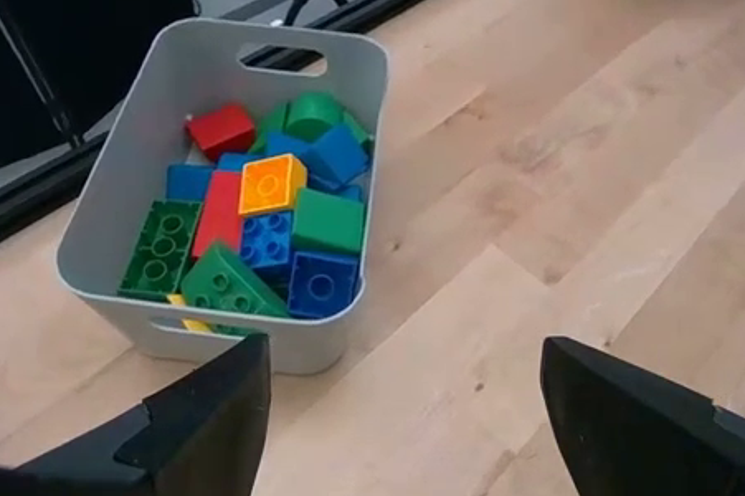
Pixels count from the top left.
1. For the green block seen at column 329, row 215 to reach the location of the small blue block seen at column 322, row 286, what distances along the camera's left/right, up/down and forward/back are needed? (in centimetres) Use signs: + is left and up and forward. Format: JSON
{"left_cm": 0.3, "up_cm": -3.9, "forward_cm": -1.1}
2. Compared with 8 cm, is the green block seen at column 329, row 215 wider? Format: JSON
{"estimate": false}
